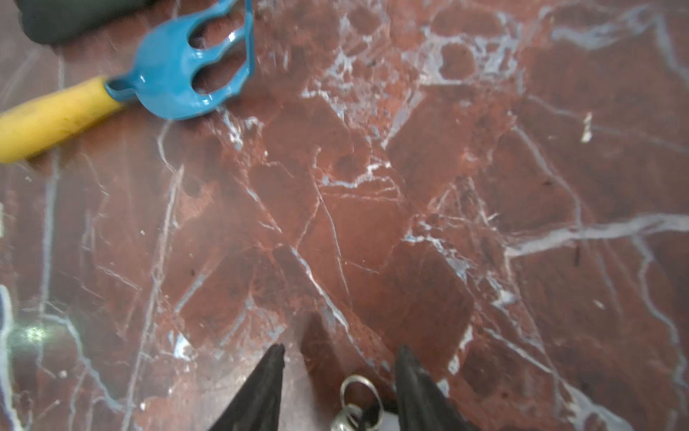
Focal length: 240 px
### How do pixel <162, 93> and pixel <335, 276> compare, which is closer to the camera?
Pixel <335, 276>.

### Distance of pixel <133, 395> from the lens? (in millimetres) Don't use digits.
One hundred twenty-three millimetres.

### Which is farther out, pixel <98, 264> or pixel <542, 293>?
Pixel <98, 264>.

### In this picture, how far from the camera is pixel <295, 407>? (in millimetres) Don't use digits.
One hundred four millimetres.

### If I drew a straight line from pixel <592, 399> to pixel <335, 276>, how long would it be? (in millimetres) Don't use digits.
Ninety-eight millimetres.

